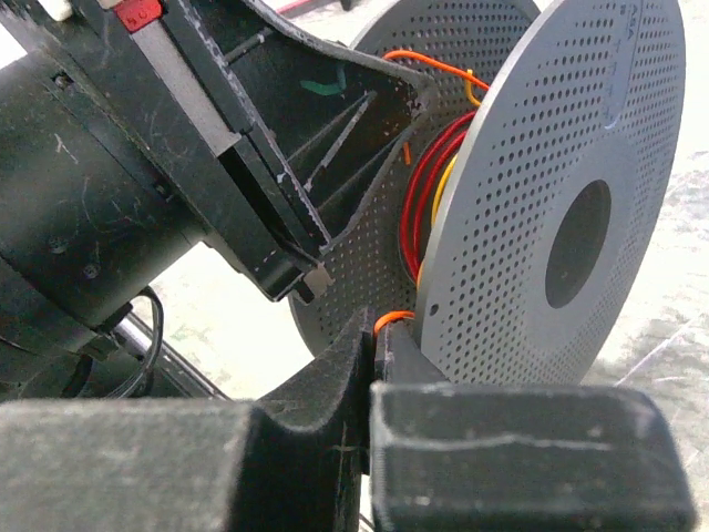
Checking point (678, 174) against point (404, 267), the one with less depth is point (404, 267).
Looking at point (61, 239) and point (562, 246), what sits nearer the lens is point (61, 239).
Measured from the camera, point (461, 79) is 18.8 centimetres away.
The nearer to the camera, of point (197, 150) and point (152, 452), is point (152, 452).
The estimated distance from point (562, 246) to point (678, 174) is 22.0 centimetres.
